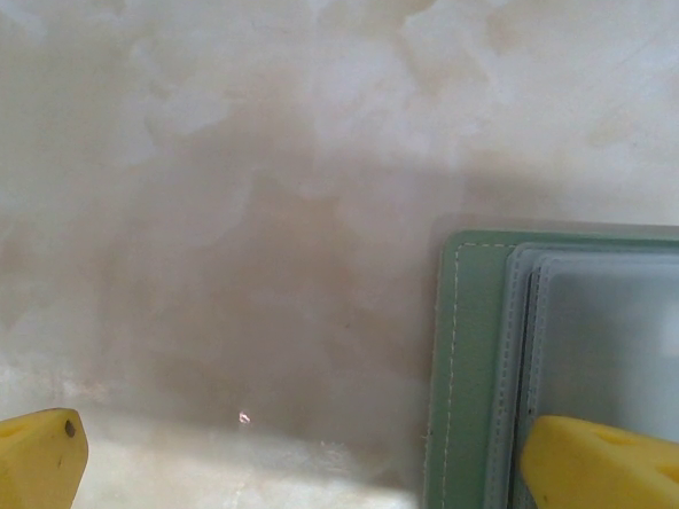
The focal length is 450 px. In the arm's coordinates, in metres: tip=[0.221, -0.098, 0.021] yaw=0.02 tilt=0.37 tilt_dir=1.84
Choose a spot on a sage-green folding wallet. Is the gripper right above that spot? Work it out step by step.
Sage-green folding wallet: at (476, 376)
Where the gripper would land: (313, 408)
Offset right in the picture: about 0.037 m
Offset up in the picture: about 0.010 m
Picture right, in the arm's axes = (cos(yaw), sin(yaw)) = (cos(0.02), sin(0.02)) = (1.000, 0.020)
Picture up, in the arm's axes = (-sin(yaw), cos(yaw)) = (-0.020, 1.000)
Move = offset right * picture right + offset up * picture up = 0.037 * (1.000, 0.020) + 0.010 * (-0.020, 1.000) = (0.037, 0.011) m
Target = tip + move = (0.221, -0.098) + (0.037, 0.011) = (0.258, -0.087) m
Length of the move = sqrt(0.037^2 + 0.011^2) = 0.039 m
Lined up (within 0.02 m)? 0.039 >= 0.02, so no
